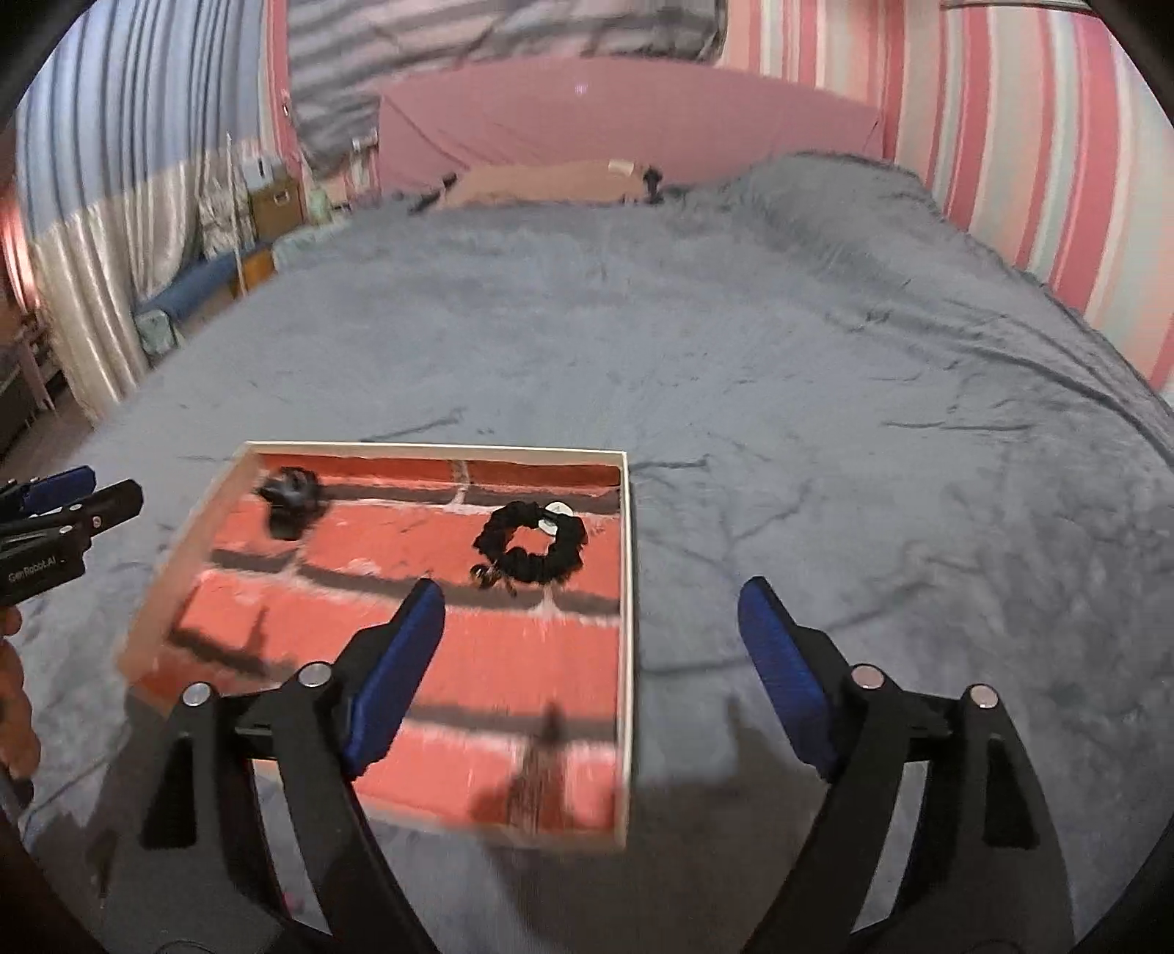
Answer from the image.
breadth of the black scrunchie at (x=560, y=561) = 6.9 cm
